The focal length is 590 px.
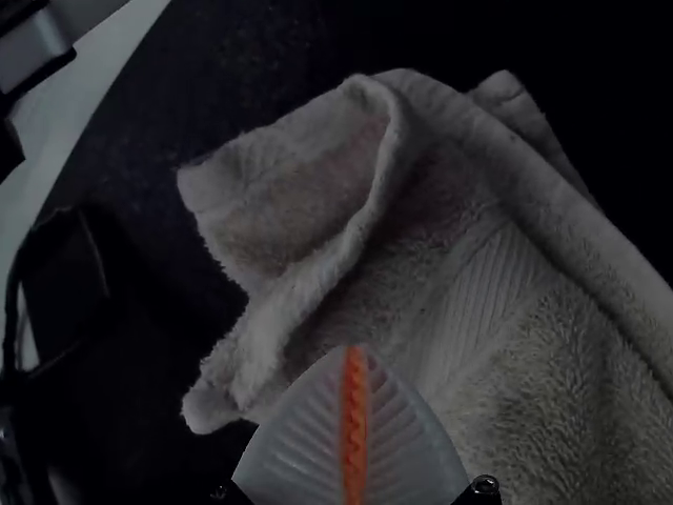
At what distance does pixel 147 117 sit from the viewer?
333 millimetres

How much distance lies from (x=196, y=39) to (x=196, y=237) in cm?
13.0

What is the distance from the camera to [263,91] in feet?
0.89

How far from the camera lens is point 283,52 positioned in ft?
0.88

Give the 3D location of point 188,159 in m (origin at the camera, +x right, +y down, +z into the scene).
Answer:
(-0.082, -0.055, 0.296)

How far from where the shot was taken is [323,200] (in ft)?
0.59

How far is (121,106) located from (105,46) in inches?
4.10

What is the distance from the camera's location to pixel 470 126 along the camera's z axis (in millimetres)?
173

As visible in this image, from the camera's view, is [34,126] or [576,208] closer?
[576,208]

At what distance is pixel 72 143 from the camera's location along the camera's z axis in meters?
0.41

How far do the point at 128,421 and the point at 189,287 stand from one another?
0.09 meters

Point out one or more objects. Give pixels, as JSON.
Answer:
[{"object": "towel", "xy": [505, 348]}]

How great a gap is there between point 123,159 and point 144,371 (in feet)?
0.46

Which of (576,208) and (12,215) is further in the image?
(12,215)

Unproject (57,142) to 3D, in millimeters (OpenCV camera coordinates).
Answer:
(-249, -105, 437)

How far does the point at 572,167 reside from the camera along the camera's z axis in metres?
0.17

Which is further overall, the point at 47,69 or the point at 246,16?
the point at 246,16

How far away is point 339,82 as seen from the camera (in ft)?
0.79
